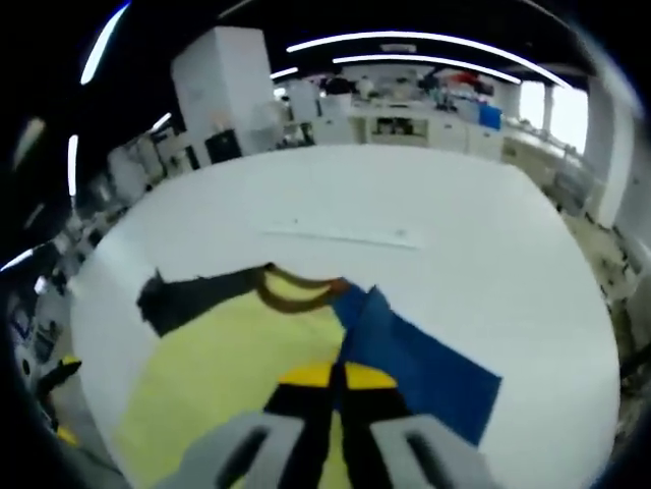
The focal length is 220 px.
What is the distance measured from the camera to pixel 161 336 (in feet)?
0.845

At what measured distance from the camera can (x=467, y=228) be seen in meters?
0.339

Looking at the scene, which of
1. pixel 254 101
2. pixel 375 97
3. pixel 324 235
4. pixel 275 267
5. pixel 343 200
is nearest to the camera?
pixel 275 267

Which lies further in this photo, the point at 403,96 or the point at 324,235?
the point at 403,96

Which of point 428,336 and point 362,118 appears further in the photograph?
point 362,118

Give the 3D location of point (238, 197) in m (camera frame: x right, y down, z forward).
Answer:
(-0.286, -0.205, 0.581)

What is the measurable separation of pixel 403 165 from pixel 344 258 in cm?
42.8

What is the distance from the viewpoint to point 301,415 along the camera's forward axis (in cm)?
6.3

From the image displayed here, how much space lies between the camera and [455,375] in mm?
173

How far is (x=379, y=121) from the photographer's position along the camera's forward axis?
3.617 meters

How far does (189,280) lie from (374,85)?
587.3cm

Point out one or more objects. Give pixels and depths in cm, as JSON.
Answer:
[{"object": "dark sleeve", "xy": [188, 297], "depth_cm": 31.0}, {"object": "brown collar", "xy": [295, 292], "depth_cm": 28.6}, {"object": "strip", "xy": [347, 236], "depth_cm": 36.4}, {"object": "blue sleeve", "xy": [422, 359], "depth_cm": 19.6}]

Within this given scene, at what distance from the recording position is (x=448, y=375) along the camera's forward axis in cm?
17.6

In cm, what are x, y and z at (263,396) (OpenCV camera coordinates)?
(-7.5, 14.2, 19.2)

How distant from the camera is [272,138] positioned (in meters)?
2.512

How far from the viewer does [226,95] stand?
5.485 feet

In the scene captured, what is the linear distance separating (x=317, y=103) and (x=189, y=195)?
1.744 meters
